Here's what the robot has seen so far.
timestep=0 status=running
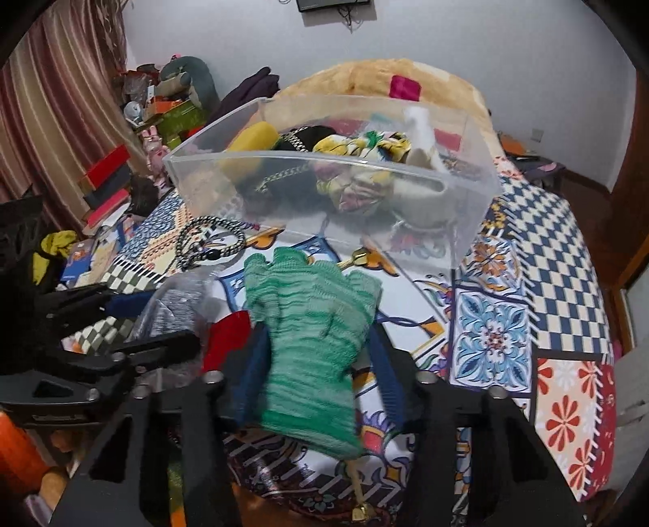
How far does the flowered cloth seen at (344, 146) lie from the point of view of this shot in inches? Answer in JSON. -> {"answer_in": 7.7}
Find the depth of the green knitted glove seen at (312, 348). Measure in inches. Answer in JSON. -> {"answer_in": 4.2}
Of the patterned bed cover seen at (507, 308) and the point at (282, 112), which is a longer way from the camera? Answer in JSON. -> {"answer": "point at (282, 112)"}
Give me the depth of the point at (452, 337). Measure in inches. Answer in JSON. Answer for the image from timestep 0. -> {"answer_in": 5.2}
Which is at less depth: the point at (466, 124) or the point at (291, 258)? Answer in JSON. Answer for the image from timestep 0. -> {"answer": "point at (291, 258)"}
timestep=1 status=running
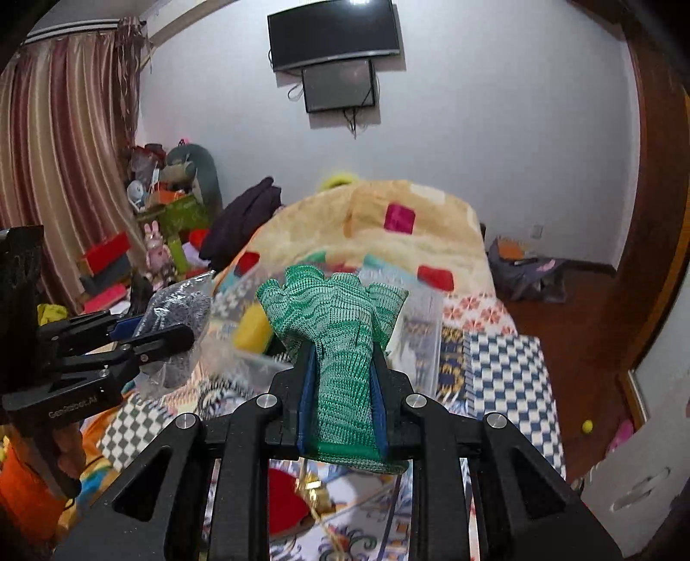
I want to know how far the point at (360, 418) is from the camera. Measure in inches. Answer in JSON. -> {"answer_in": 3.3}
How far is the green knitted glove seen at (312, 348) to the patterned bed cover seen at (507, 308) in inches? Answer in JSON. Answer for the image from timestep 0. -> {"answer_in": 5.5}
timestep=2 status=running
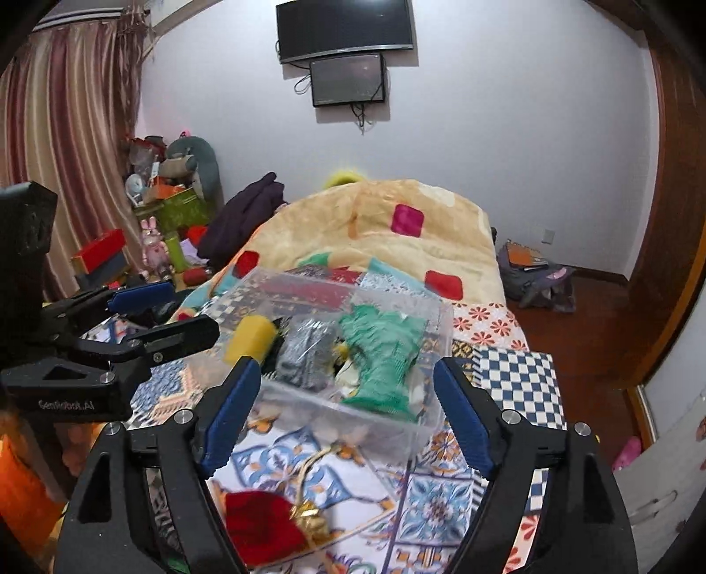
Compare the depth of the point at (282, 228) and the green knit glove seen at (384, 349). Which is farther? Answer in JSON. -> {"answer": "point at (282, 228)"}
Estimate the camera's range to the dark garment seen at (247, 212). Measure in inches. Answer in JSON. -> {"answer_in": 34.8}
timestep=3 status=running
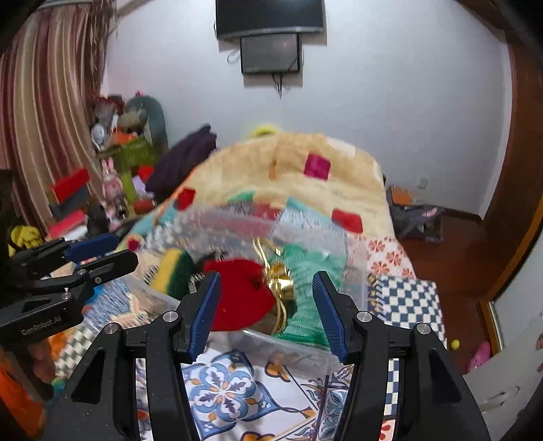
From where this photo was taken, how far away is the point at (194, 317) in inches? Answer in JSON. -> {"answer_in": 2.9}
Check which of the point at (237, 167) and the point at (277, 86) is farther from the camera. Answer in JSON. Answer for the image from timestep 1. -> {"answer": "point at (237, 167)"}
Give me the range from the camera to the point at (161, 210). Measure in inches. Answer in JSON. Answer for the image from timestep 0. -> {"answer_in": 10.5}
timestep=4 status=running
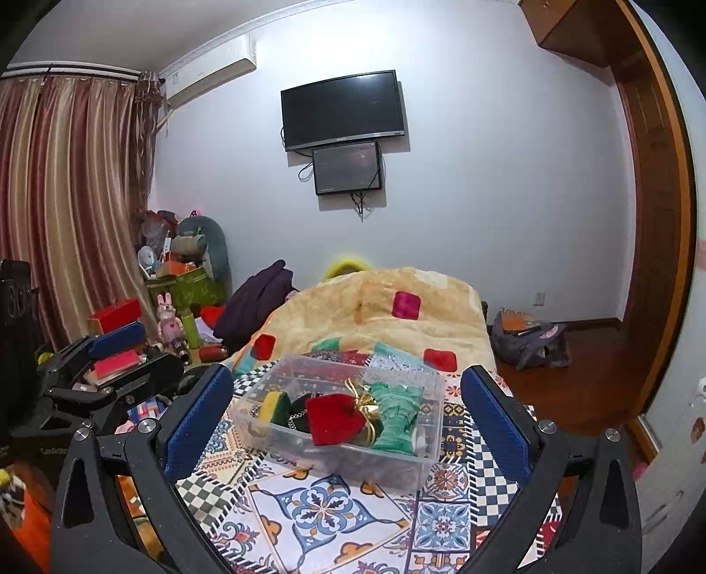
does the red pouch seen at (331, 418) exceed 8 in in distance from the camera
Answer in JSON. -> {"answer": true}
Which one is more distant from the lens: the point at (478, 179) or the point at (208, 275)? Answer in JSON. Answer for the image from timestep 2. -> {"answer": "point at (478, 179)"}
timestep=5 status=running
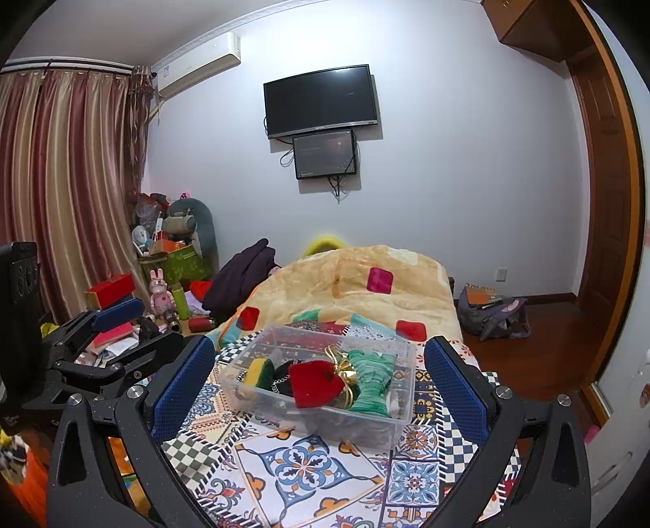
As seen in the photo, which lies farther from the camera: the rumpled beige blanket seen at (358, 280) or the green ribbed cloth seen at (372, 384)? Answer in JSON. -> {"answer": "rumpled beige blanket"}
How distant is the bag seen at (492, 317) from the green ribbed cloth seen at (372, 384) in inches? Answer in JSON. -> {"answer_in": 51.1}
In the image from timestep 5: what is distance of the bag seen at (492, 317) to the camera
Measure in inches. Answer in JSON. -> {"answer_in": 45.9}
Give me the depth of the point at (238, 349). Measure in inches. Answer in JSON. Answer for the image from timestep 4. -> {"answer_in": 39.3}
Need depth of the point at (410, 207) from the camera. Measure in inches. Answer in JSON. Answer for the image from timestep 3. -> {"answer_in": 45.3}
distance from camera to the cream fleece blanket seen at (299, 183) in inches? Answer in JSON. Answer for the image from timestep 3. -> {"answer_in": 24.8}
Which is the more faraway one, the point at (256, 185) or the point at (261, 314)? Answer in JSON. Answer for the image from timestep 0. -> {"answer": "point at (256, 185)"}
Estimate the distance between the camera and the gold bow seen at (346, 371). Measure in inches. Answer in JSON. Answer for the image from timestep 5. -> {"answer_in": 11.3}
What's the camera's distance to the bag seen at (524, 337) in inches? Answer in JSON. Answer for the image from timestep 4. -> {"answer_in": 47.6}
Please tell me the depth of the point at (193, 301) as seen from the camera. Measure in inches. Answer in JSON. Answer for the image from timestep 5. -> {"answer_in": 47.7}
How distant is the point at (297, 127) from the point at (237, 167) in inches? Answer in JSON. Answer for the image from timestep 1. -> {"answer_in": 20.4}
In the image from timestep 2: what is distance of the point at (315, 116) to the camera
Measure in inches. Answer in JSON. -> {"answer_in": 51.8}
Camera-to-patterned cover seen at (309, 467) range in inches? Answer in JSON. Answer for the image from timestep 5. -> {"answer_in": 9.4}
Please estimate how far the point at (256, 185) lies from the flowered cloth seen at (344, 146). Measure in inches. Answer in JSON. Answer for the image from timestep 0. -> {"answer_in": 3.3}
